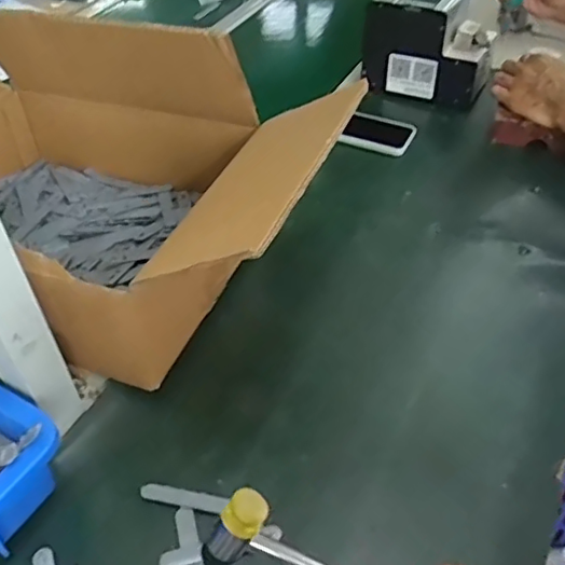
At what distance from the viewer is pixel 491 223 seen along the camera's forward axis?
82.1 centimetres

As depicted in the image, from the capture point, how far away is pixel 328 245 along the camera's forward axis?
76.0 cm

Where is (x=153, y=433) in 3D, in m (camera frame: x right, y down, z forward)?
(-0.120, 0.140, 0.582)

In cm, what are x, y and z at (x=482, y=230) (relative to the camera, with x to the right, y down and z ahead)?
(25.5, -6.7, 81.9)

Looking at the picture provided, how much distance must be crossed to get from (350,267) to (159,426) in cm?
29.3

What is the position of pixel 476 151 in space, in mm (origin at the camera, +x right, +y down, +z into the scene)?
(295, -201, 978)

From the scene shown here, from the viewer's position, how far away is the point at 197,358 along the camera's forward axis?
0.621 metres

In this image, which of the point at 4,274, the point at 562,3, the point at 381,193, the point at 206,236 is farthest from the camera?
the point at 562,3

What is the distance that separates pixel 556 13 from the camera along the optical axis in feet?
3.234

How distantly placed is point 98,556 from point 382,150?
65.1cm

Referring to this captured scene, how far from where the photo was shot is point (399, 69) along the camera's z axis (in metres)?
1.006

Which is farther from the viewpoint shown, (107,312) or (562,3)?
(562,3)

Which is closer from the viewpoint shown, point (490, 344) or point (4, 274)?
point (4, 274)

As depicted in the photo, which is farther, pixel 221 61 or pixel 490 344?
pixel 490 344

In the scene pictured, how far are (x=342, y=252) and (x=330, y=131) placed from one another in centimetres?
24.6

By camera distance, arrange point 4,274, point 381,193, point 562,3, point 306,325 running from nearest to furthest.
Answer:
point 4,274 → point 306,325 → point 381,193 → point 562,3

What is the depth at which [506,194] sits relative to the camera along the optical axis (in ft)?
2.804

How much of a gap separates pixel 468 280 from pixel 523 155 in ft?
1.064

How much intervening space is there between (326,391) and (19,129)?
53.7 cm

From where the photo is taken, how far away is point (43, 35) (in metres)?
0.657

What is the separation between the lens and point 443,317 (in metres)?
0.703

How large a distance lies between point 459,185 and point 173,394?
513 mm

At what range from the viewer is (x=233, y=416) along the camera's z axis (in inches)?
23.18
